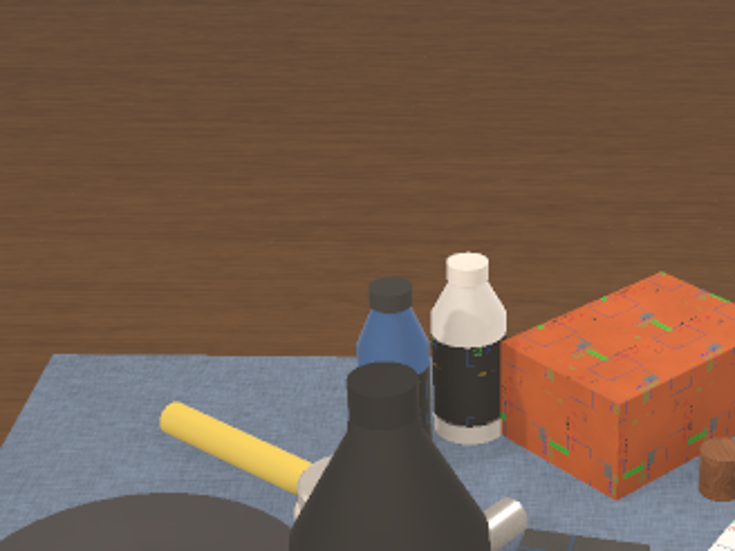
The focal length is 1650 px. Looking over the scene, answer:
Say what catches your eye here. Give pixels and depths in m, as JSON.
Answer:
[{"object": "bottle", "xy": [467, 352], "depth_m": 1.186}]

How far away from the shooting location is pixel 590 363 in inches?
45.57

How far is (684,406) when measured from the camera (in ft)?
3.792

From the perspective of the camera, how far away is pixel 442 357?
47.14 inches

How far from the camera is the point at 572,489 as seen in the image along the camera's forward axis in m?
1.159
